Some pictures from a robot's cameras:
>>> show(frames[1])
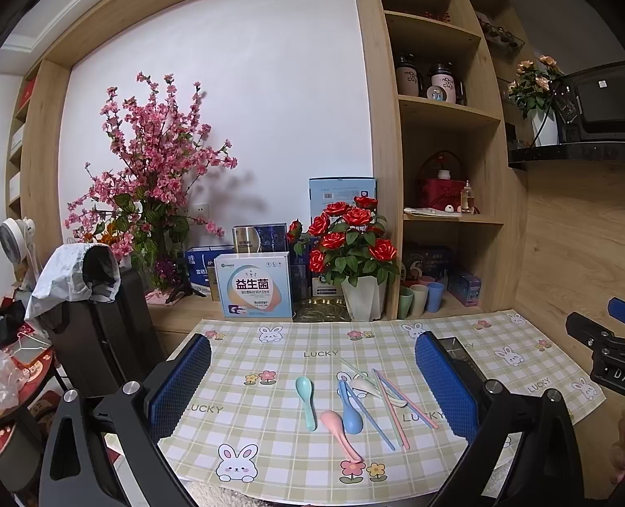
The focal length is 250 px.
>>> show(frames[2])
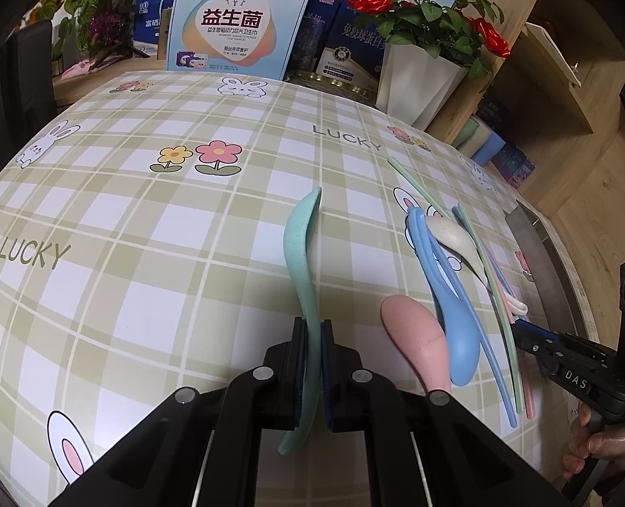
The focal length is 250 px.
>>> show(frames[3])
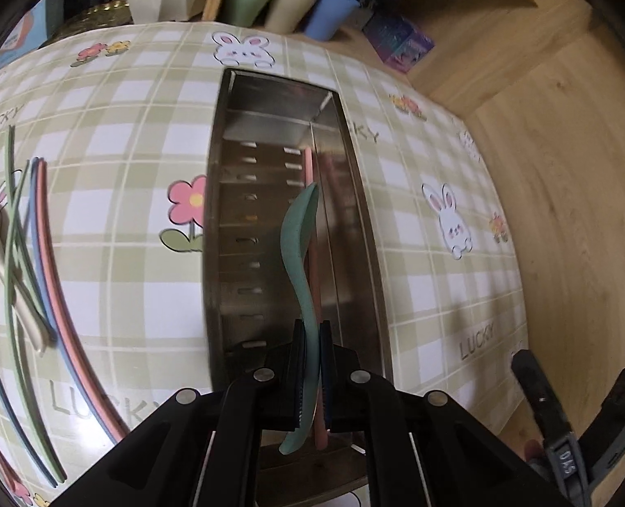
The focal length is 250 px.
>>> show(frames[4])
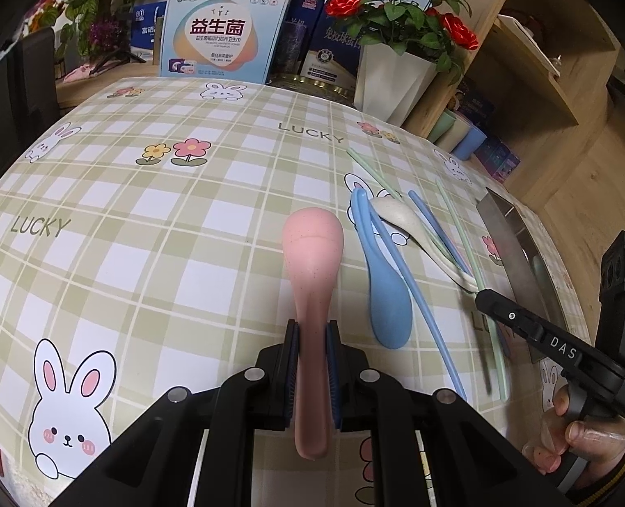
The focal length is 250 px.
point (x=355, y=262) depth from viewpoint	20.0 cm
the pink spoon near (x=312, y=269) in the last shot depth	12.8 cm
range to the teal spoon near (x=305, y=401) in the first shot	46.9 cm
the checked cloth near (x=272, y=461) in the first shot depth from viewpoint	32.0 cm
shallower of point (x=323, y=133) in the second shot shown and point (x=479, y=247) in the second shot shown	point (x=479, y=247) in the second shot shown
